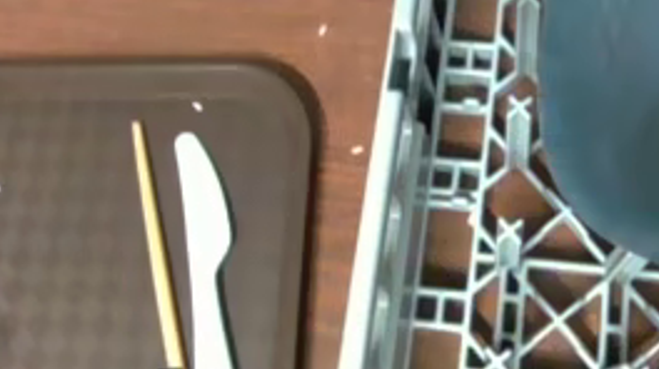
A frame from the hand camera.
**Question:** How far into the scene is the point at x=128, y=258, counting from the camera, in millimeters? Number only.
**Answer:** 449

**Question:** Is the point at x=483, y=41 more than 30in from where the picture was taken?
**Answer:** No.

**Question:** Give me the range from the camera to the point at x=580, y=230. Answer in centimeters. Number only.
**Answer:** 38.8

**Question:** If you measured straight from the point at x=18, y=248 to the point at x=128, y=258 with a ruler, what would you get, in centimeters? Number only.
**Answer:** 6.3

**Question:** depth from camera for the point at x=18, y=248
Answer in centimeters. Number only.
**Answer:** 46.4

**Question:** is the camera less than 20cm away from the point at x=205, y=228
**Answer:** No.

